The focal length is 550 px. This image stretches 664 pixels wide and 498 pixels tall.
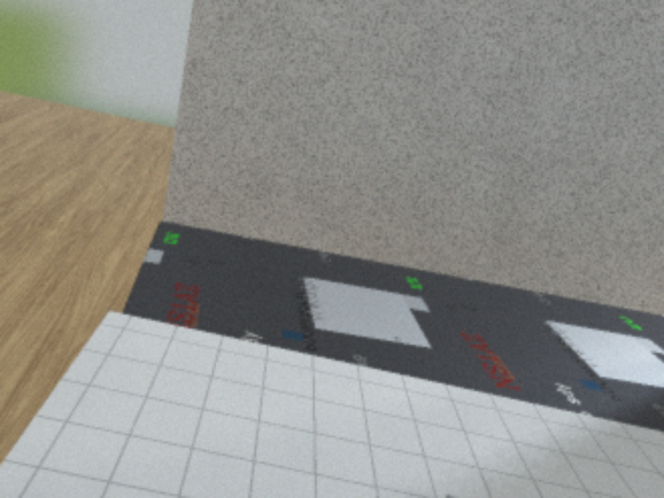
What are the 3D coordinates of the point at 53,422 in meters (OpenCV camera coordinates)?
(-0.128, 0.080, 0.238)

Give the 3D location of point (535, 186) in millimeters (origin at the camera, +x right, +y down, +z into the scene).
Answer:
(248, -75, 722)

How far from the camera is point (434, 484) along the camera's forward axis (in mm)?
273

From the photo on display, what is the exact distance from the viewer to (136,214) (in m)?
2.488

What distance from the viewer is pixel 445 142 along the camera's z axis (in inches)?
26.90

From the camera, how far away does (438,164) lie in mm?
693

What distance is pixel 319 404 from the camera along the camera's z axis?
0.309 metres

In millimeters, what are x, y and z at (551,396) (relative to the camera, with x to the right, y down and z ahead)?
(150, 102, 393)

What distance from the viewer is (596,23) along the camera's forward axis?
65.9 cm

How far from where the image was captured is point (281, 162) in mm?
662

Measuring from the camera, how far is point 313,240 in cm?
70.6

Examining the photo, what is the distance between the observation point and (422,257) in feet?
2.417
